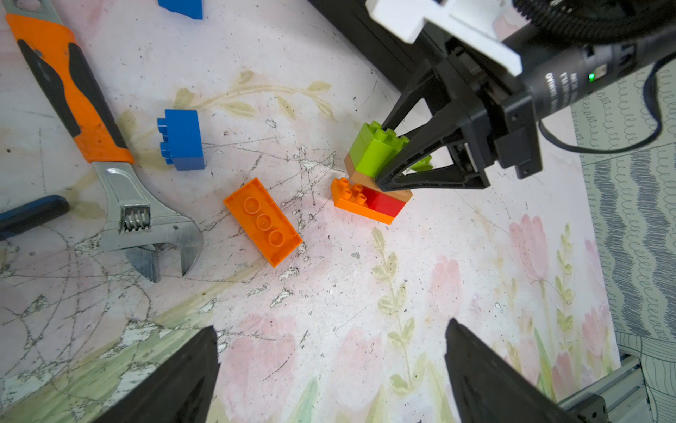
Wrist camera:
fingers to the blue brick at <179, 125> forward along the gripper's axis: 4.0 in
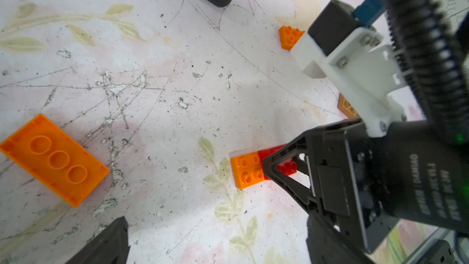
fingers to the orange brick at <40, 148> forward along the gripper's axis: 2.0 in
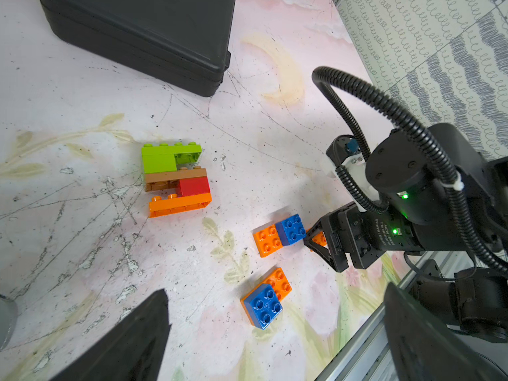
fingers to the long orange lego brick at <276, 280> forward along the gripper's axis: 5.5 in
